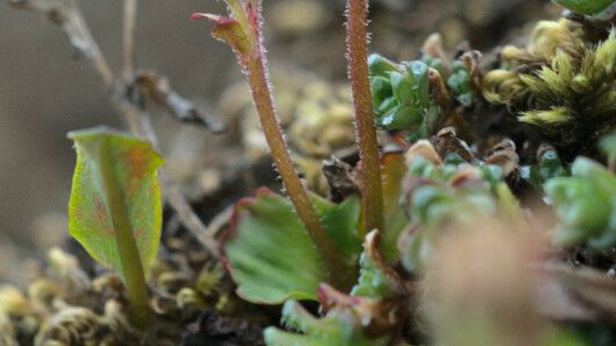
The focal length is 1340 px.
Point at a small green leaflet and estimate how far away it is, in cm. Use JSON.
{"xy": [115, 199], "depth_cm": 9.4}
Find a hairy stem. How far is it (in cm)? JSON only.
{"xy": [360, 4], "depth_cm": 9.3}
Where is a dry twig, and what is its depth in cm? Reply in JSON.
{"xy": [89, 48], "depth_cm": 11.1}
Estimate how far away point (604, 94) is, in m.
0.095
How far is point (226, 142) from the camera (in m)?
0.140
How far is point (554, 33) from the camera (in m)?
0.102
